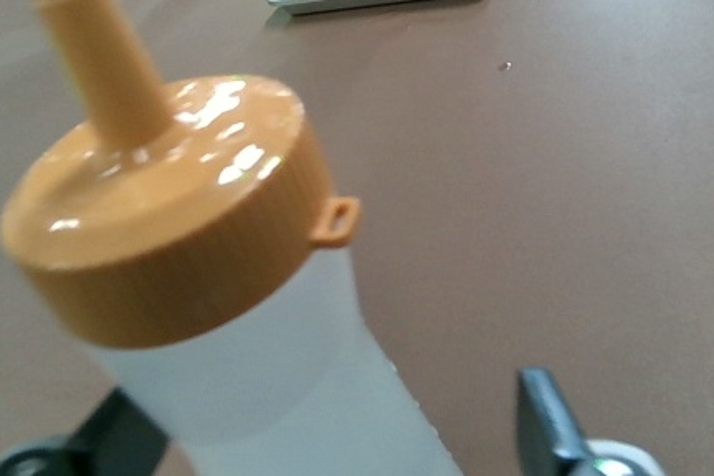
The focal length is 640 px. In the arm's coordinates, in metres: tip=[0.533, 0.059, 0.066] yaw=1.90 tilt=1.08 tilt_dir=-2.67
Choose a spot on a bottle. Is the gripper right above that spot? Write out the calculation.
Bottle: pixel (271, 397)
Going straight down, the gripper lands at: (347, 384)
Gap right in the picture ~ -0.002 m
Gap up in the picture ~ -0.028 m
Picture right, in the arm's axes = (cos(yaw), sin(yaw)) = (cos(1.90), sin(1.90)) = (-0.323, 0.946)
Picture up, in the arm's axes = (-sin(yaw), cos(yaw)) = (-0.946, -0.323)
Move = gap right * picture right + gap up * picture up = -0.002 * (-0.323, 0.946) + (-0.028) * (-0.946, -0.323) = (0.027, 0.007) m
Goal = tip + move = (0.533, 0.059) + (0.027, 0.007) = (0.560, 0.066) m
Length of the move = sqrt(0.027**2 + 0.007**2) = 0.028 m
Lined up (within 0.02 m)? 0.028 >= 0.02, so no
